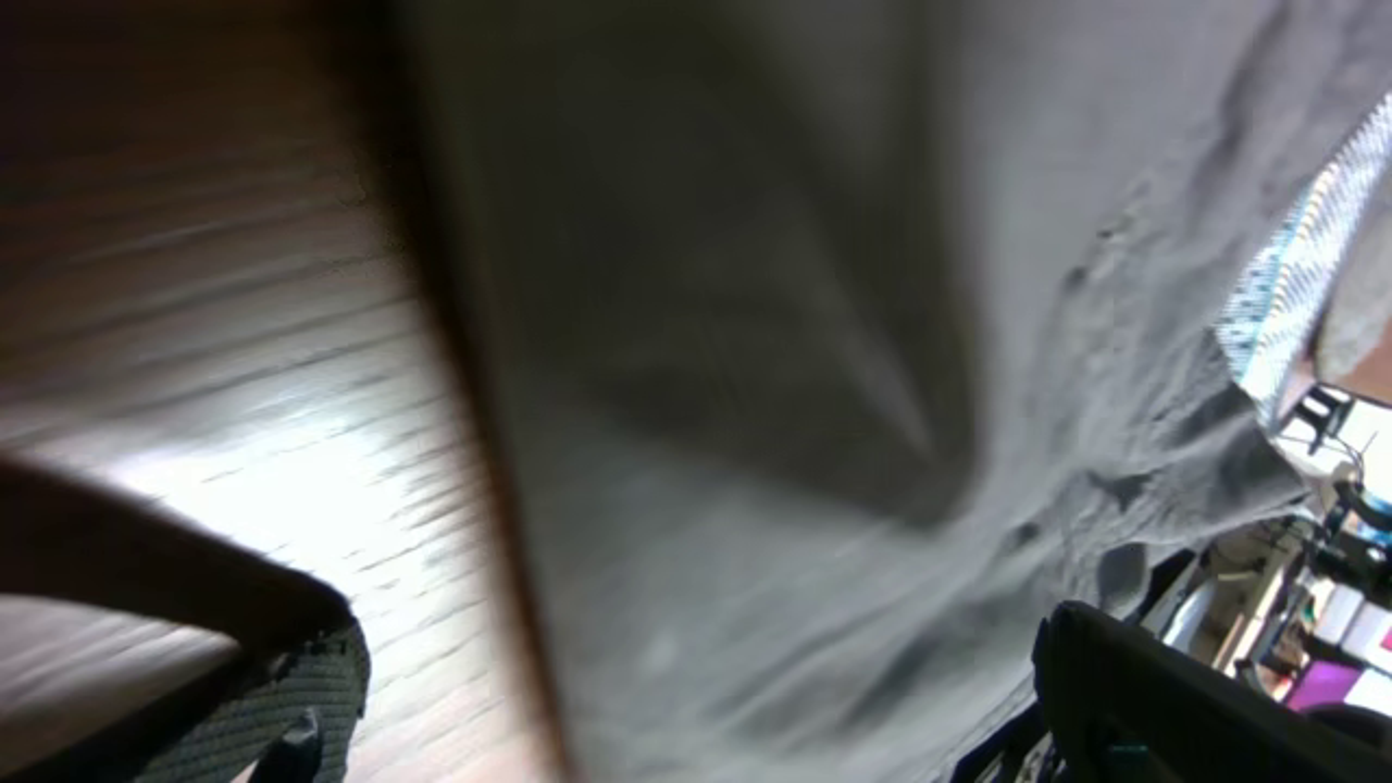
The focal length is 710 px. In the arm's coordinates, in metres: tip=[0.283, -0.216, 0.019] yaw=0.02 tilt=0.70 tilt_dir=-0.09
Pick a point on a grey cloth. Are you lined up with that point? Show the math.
Grey cloth: at (688, 183)
Where the gripper would land if lowered straight down: (585, 537)
Gap right in the image ≈ 0.019 m
Gap up in the image ≈ 0.054 m
Image right, in the arm's axes = (cos(yaw), sin(yaw)) = (cos(0.02), sin(0.02)) = (1.000, 0.020)
Image up, in the arm's axes = (-sin(yaw), cos(yaw)) = (-0.020, 1.000)
Move = gap right * image right + gap up * image up = 0.019 * (1.000, 0.020) + 0.054 * (-0.020, 1.000) = (0.018, 0.054) m
New position = tip + move = (0.283, -0.216) + (0.018, 0.054) = (0.301, -0.162) m
Distance to move = sqrt(0.018^2 + 0.054^2) = 0.057 m
Lined up (within 0.02 m)? 0.057 >= 0.02, so no
